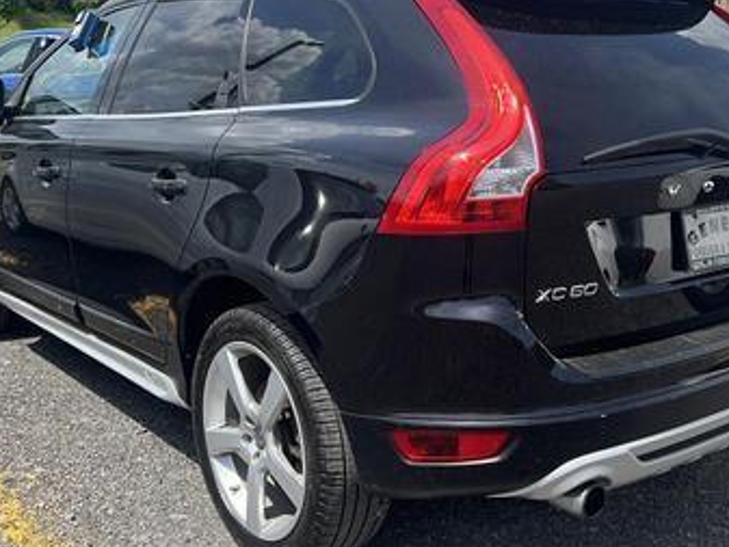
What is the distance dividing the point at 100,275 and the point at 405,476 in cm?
169

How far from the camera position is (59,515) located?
3.58 metres

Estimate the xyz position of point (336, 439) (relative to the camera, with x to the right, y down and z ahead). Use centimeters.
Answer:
(-7, 44, 278)

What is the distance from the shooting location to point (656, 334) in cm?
279

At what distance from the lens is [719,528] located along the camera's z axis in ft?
10.9

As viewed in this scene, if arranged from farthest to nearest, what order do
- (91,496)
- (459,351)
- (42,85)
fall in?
(42,85) > (91,496) > (459,351)

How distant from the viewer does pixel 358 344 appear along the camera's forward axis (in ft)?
8.67

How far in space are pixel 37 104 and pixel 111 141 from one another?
1.01 m

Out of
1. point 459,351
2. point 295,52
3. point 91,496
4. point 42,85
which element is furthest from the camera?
point 42,85

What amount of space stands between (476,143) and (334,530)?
3.73 ft

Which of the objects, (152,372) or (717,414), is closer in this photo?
(717,414)

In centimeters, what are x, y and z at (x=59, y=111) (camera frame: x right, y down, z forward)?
(-123, -66, 432)

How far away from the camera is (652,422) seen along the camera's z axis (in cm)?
269

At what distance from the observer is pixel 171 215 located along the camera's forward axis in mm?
3327

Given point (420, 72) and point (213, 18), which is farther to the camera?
point (213, 18)

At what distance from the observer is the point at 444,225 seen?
2.48 meters

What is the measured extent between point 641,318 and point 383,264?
729 millimetres

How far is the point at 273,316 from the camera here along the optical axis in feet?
9.51

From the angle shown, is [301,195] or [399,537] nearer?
[301,195]

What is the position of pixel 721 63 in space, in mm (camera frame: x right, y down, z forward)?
(1083, -637, 3120)

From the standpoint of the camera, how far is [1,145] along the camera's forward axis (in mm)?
4704

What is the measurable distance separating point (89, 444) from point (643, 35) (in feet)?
8.43

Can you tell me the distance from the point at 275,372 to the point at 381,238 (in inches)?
24.1
